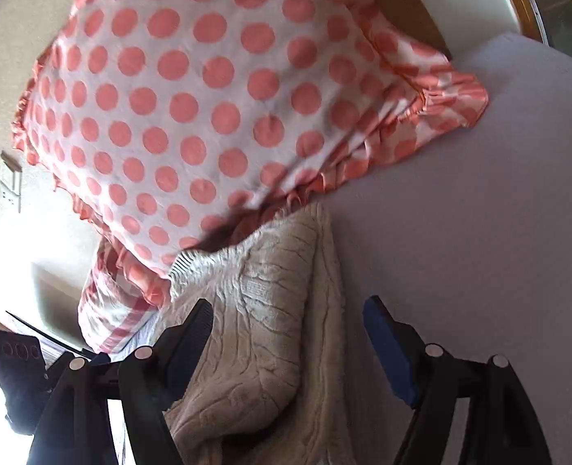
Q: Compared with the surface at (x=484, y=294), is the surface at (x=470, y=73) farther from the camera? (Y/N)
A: Y
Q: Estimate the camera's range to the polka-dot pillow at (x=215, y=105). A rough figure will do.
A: 0.21m
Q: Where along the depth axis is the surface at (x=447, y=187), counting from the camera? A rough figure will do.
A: 0.14m
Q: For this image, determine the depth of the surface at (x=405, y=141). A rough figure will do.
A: 0.20m
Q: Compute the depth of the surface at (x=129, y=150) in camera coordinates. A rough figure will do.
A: 0.22m
